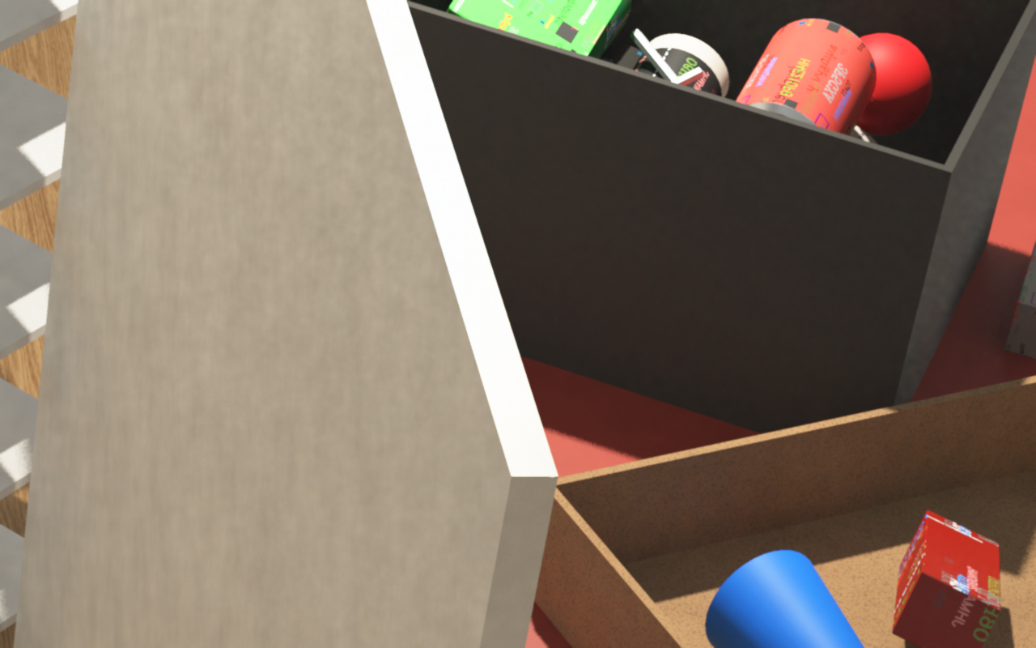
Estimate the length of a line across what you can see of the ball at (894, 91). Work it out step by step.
True size ≈ 6.3 cm
Endpoints: (893, 133), (897, 36)
Size in pixels = √((897 − 893)² + (133 − 36)²) = 97 px
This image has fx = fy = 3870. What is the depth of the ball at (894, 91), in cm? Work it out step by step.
Depth = focal length × true size ÷ size in pixels = 3870 × 6.3 ÷ 97 = 251.4 cm
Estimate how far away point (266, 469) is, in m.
2.172
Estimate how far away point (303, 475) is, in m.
2.063
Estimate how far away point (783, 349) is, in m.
2.381
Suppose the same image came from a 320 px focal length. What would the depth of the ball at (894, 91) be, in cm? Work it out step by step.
Depth = focal length × true size ÷ size in pixels = 320 × 6.3 ÷ 97 = 20.8 cm
